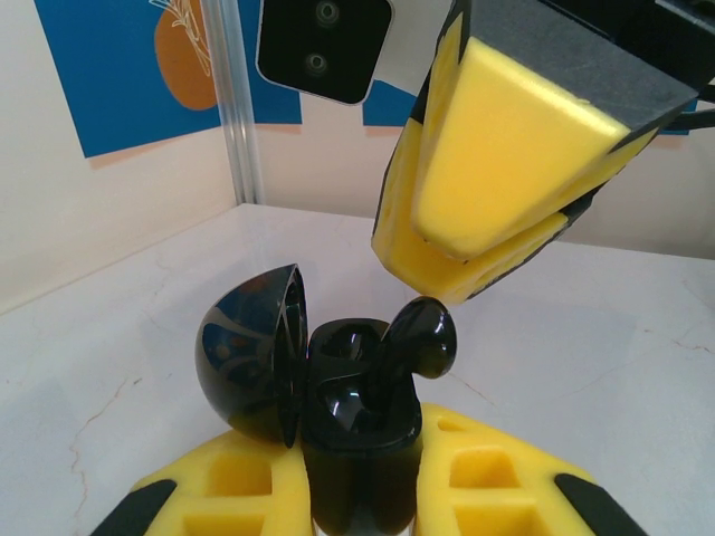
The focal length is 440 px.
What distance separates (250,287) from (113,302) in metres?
0.46

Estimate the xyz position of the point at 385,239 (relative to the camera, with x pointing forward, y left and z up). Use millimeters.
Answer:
(112, -7, 7)

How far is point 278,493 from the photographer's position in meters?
0.06

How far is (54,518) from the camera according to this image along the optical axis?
246 millimetres

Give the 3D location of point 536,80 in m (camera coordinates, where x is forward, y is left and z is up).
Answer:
(0.082, -0.033, 0.035)

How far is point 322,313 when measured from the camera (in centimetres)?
43.0

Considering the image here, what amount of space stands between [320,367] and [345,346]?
13mm

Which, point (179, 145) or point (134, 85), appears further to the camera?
point (179, 145)

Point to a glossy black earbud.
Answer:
[416,337]

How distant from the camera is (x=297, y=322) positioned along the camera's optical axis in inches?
3.39

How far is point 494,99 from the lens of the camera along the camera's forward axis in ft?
0.27

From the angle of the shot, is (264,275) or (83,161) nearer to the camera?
(264,275)

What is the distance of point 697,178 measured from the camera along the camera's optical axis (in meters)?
0.52

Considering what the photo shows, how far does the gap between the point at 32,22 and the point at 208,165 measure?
29.1cm

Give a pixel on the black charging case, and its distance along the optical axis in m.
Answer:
(346, 413), 0.075 m

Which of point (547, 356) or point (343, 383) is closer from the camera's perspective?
point (343, 383)

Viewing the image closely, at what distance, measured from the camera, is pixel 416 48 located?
0.15 metres

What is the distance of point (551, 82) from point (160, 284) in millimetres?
496

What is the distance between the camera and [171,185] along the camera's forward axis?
66.6 cm
